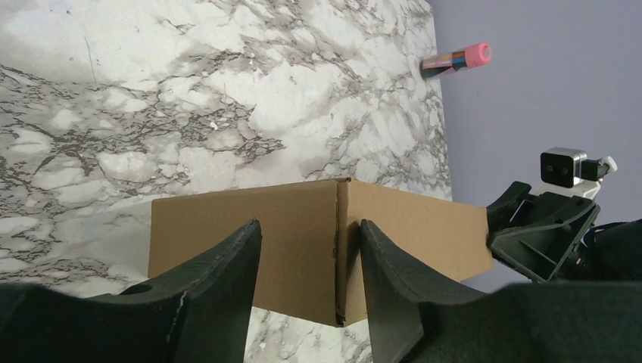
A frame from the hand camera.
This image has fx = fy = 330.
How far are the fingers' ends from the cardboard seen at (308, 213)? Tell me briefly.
0.009 meters away.
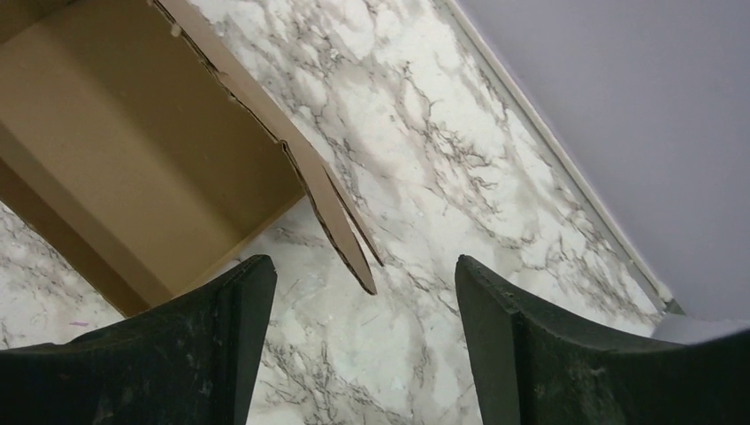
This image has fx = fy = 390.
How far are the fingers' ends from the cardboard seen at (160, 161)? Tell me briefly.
0.269 meters away.
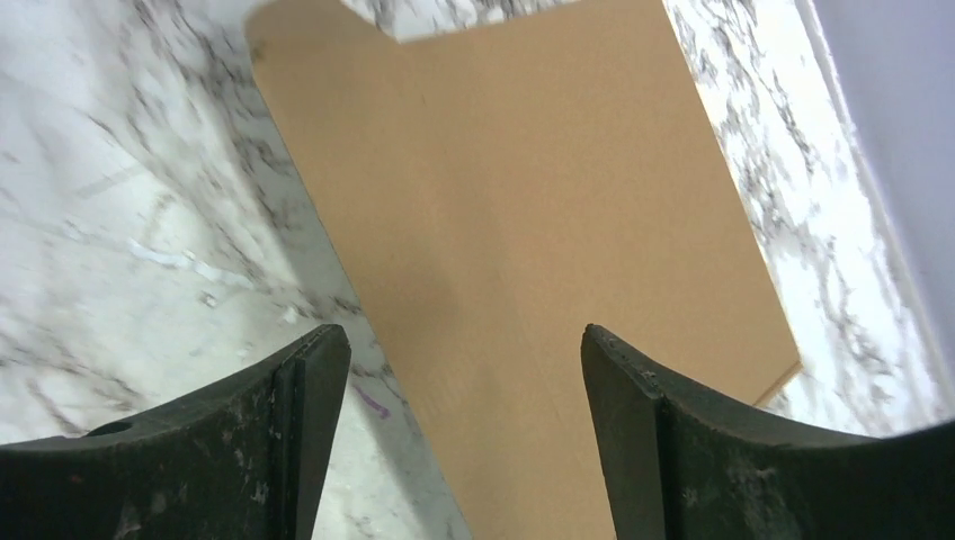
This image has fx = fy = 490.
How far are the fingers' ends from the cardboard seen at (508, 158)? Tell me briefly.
0.112 meters away.
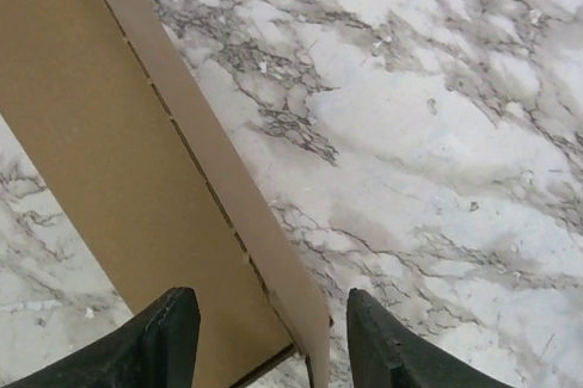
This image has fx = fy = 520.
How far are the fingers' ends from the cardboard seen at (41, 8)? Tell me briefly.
0.150 meters away.
